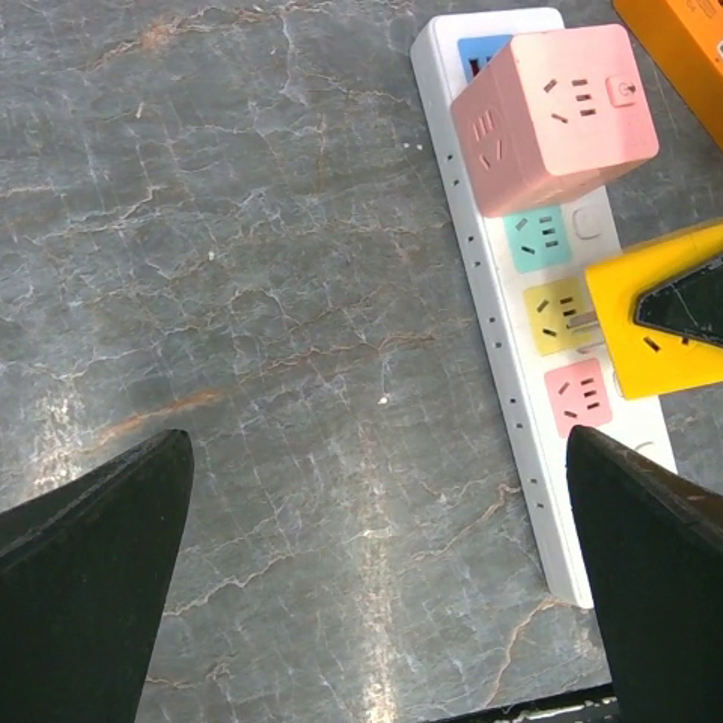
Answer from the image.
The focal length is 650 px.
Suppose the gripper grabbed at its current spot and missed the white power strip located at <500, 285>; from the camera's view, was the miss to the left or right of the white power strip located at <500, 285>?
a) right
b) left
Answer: b) left
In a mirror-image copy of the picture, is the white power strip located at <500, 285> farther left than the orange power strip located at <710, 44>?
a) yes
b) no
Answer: b) no
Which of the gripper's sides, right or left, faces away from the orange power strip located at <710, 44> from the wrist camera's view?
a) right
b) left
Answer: b) left
